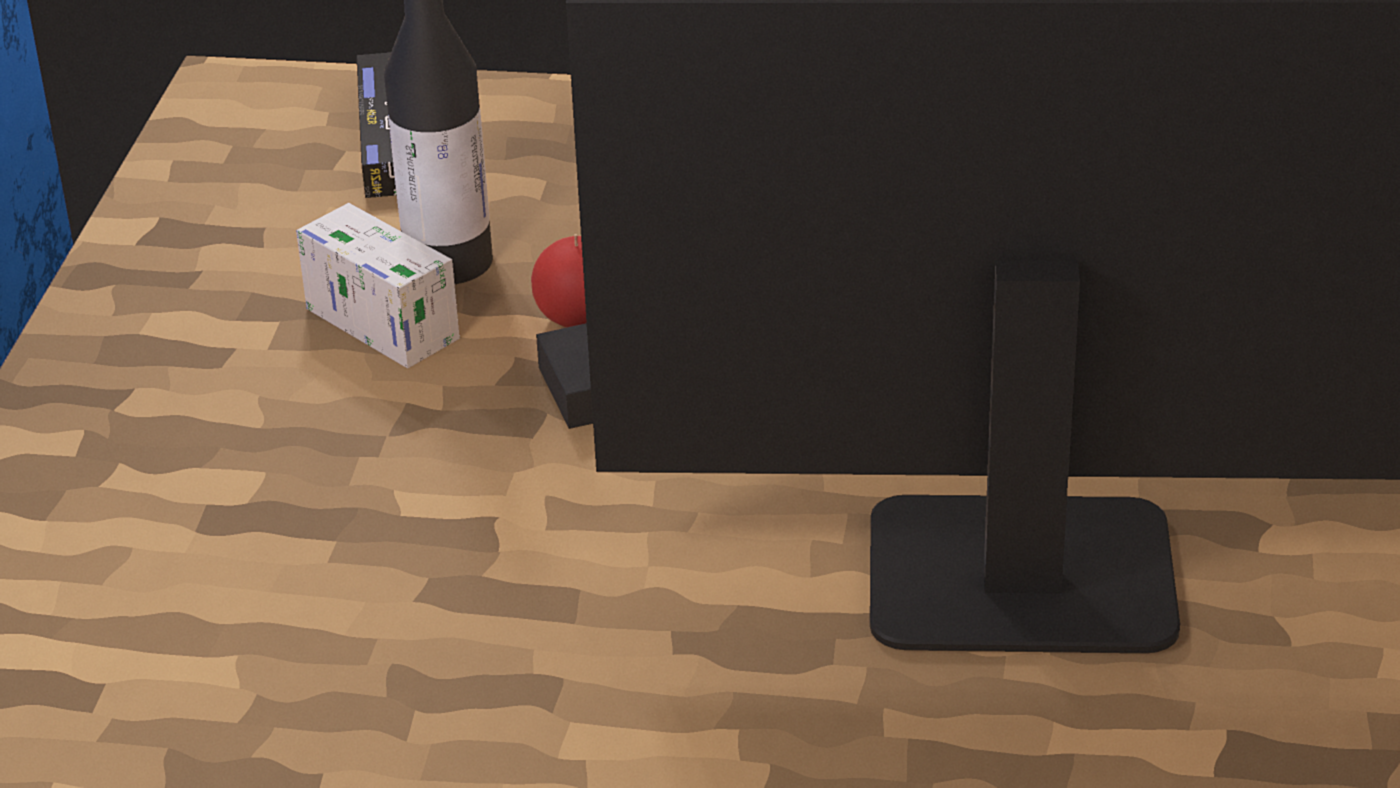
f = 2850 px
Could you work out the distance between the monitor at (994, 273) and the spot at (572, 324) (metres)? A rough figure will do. 0.5
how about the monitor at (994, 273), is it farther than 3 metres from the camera no
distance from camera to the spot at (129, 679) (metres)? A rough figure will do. 2.0
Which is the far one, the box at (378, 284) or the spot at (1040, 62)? box at (378, 284)
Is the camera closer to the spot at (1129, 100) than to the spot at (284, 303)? yes
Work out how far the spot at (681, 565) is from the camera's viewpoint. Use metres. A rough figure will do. 2.1
